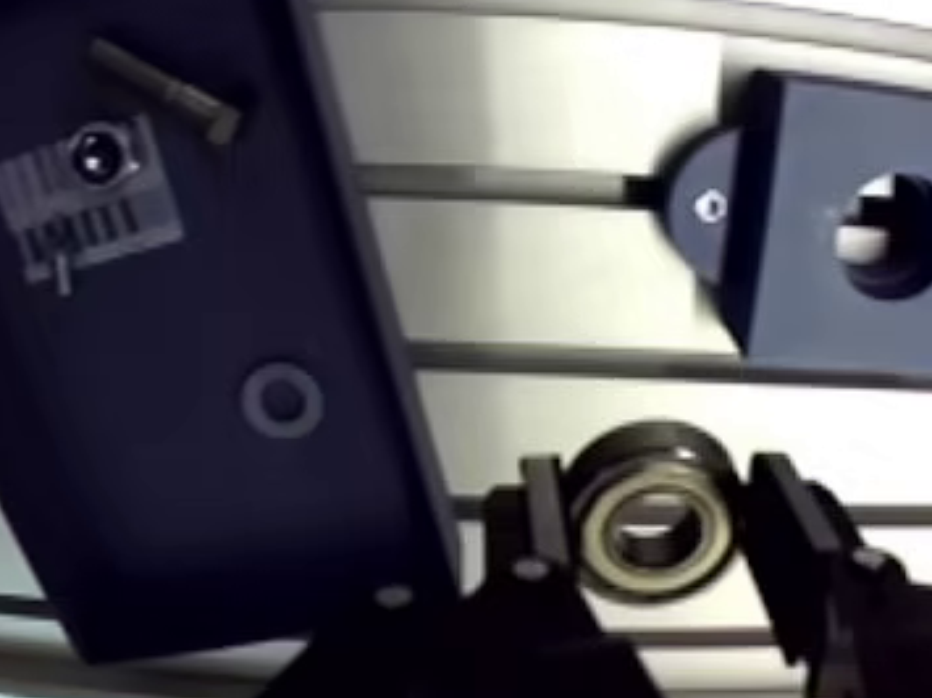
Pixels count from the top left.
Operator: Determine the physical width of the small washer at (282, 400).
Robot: 2.4 cm
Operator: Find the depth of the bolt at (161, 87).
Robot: 23.4 cm
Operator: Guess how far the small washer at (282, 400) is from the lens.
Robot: 28.2 cm
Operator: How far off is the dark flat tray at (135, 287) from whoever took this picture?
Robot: 26.8 cm
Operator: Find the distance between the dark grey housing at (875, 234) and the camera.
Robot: 26.7 cm
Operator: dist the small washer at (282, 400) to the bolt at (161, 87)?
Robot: 9.4 cm
